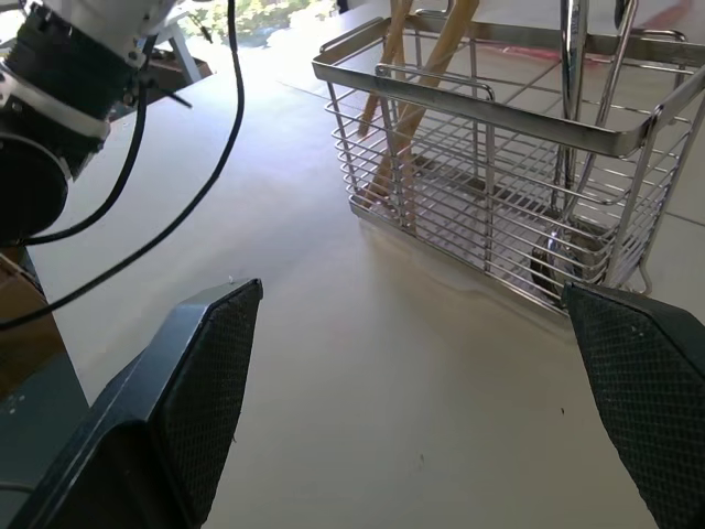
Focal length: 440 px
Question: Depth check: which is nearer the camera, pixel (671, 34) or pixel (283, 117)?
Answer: pixel (671, 34)

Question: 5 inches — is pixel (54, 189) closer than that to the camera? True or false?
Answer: false

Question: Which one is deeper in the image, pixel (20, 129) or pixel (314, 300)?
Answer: pixel (314, 300)

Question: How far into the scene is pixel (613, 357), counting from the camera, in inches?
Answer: 3.2

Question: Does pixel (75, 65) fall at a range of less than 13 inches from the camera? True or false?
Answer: true

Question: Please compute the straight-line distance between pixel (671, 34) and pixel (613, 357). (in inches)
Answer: 7.6

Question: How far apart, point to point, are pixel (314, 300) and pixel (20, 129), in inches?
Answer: 8.2

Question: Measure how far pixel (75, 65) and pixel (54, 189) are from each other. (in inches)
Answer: 2.8

